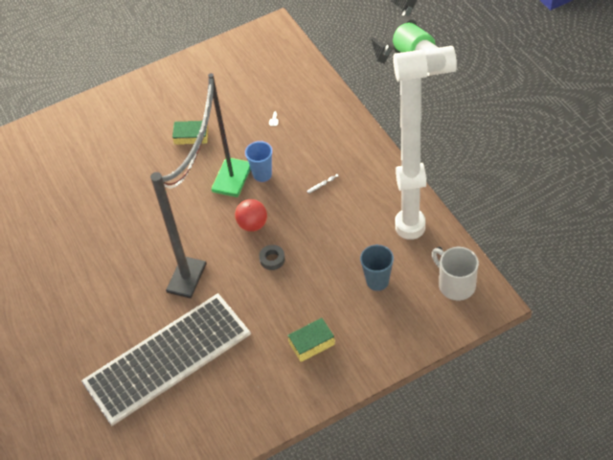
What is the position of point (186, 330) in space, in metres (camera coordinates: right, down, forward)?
(-0.267, 0.223, 2.261)

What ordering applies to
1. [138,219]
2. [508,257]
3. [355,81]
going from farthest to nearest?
[355,81] > [508,257] > [138,219]

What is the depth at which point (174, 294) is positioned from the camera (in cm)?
233.6

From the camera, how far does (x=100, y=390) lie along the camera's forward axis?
2187mm

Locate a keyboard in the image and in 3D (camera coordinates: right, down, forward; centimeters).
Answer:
(165,358), at (-30.9, 28.1, 222.2)

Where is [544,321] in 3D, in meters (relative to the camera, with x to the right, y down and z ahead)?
(0.770, 0.296, 3.291)

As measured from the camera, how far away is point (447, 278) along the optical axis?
222.2 centimetres

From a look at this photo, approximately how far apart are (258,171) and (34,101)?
6.194 ft

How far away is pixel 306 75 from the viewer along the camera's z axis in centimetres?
272.8

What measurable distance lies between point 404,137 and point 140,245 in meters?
0.711

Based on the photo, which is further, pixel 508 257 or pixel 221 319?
pixel 508 257

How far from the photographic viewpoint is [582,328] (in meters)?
3.266

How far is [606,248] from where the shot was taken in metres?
3.440

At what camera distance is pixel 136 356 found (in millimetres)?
2233

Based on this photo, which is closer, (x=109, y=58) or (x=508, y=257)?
(x=508, y=257)

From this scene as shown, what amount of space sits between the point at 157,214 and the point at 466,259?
2.492ft

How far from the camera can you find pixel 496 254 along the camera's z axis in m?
3.459

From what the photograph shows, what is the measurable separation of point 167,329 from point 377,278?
1.583 feet
